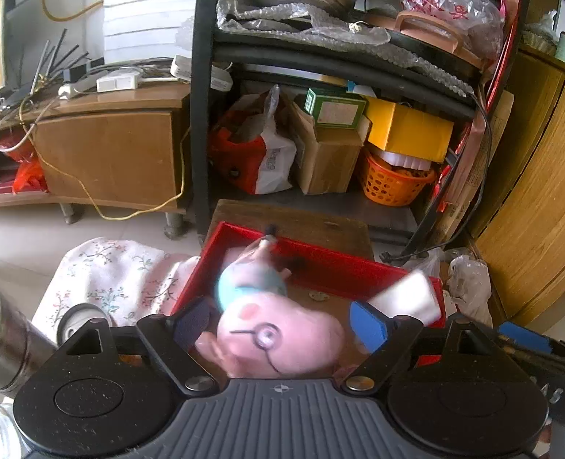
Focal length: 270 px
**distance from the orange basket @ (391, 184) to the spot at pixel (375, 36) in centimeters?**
40.8 centimetres

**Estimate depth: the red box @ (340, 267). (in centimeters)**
31.8 centimetres

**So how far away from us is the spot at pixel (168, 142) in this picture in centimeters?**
48.6 centimetres

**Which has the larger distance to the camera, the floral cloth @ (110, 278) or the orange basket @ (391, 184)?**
The orange basket

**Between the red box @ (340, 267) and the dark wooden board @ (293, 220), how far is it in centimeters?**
16.2 centimetres

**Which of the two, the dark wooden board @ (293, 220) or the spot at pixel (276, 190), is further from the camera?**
The spot at pixel (276, 190)

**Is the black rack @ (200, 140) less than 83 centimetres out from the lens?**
Yes

